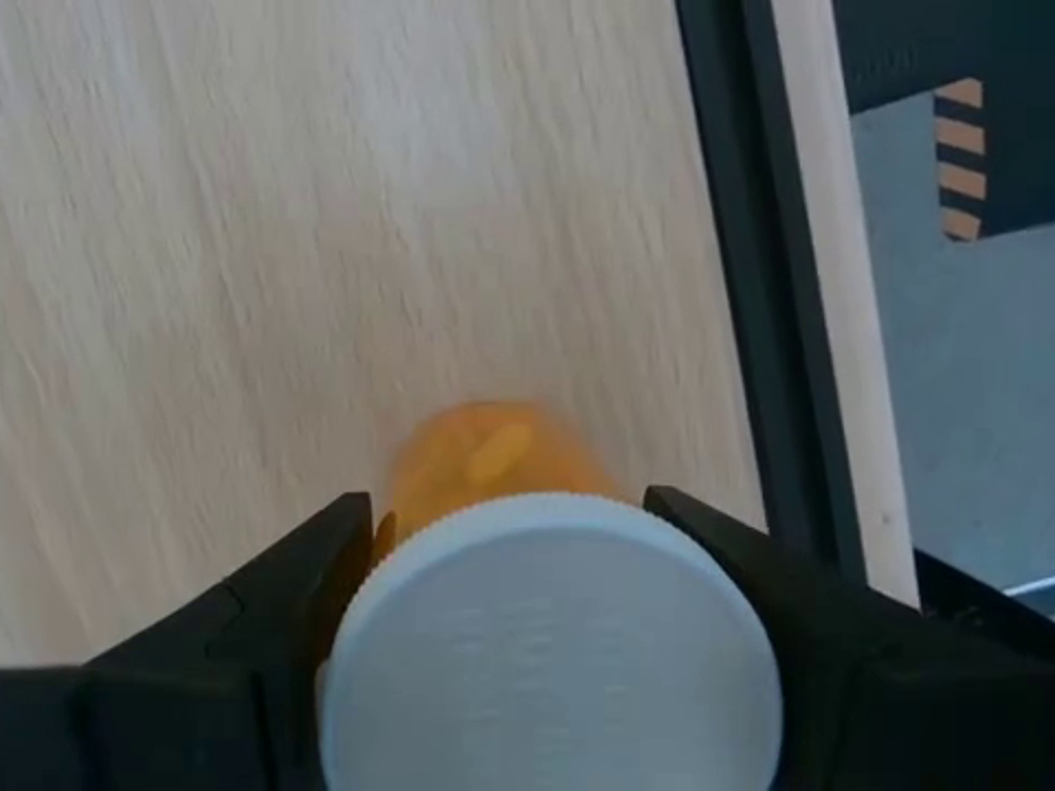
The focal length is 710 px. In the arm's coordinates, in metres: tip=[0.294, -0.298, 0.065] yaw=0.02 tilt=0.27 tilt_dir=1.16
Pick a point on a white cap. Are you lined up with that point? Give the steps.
White cap: pixel (552, 662)
Spot straight below the gripper: (505, 520)
Offset right in the image ≈ -0.004 m
Offset up in the image ≈ -0.003 m
Image right, in the arm's axes = (cos(yaw), sin(yaw)) = (cos(0.02), sin(0.02)) = (1.000, 0.020)
Image up, in the arm's axes = (-sin(yaw), cos(yaw)) = (-0.020, 1.000)
Move = offset right · image right + offset up · image up = -0.004 · (1.000, 0.020) + (-0.003) · (-0.020, 1.000) = (-0.004, -0.003) m
Target = tip + move = (0.294, -0.298) + (-0.004, -0.003) = (0.290, -0.301) m
Distance to move = √((-0.004)² + (-0.003)²) = 0.005 m
Lined up (within 0.02 m)? 0.005 < 0.02, so yes
